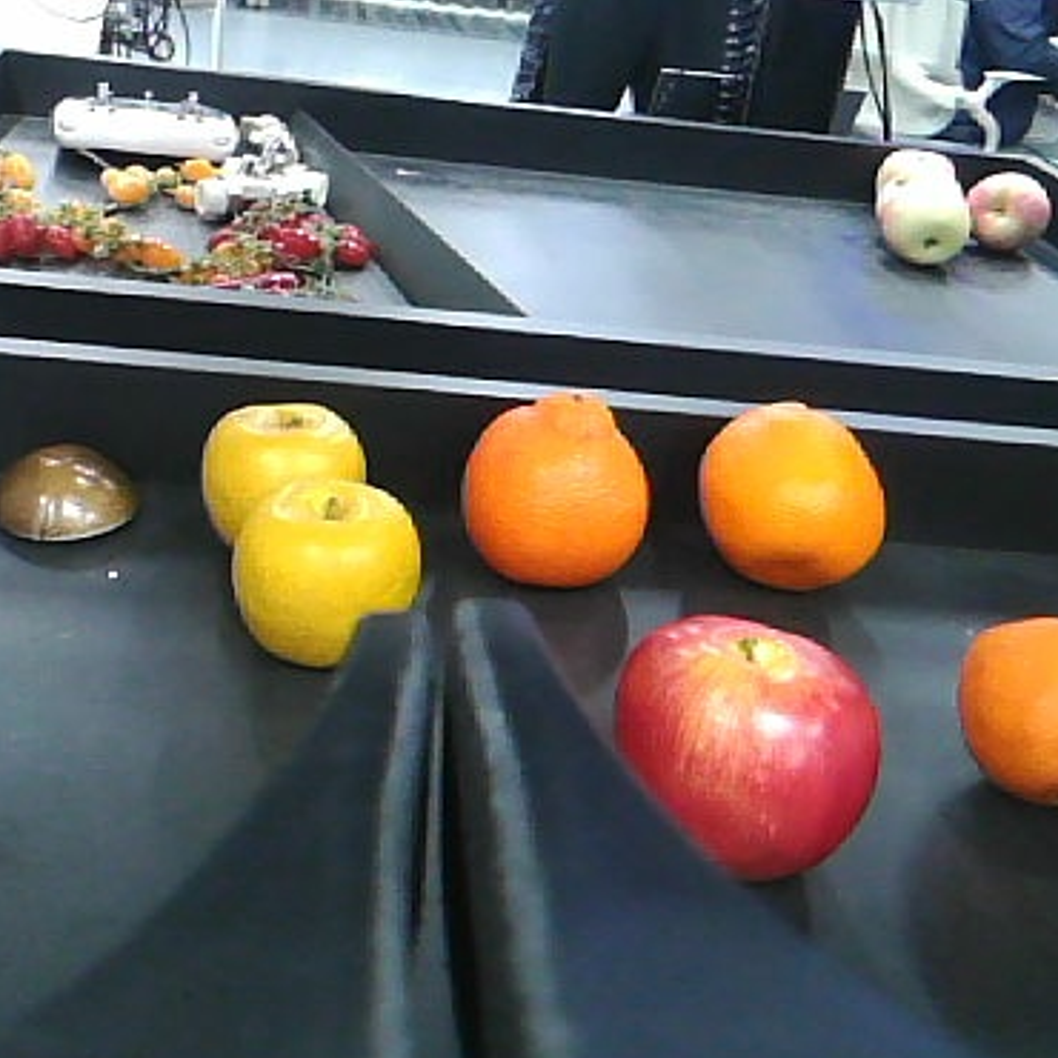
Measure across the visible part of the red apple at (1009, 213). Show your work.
Physical size: about 7.9 cm
Endpoints: (1009, 172), (1009, 250)
Apparent size = 250 - 172 = 78 px
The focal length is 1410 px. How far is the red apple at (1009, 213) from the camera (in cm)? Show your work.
Distance from the camera = focal length * physical size / apparent size = 1410 * 7.9 / 78 = 142.8 cm
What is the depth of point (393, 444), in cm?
76.9
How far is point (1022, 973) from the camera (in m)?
0.502
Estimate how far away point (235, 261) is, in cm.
107.0
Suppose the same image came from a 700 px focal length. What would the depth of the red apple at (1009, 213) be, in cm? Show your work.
Distance from the camera = focal length * physical size / apparent size = 700 * 7.9 / 78 = 70.9 cm
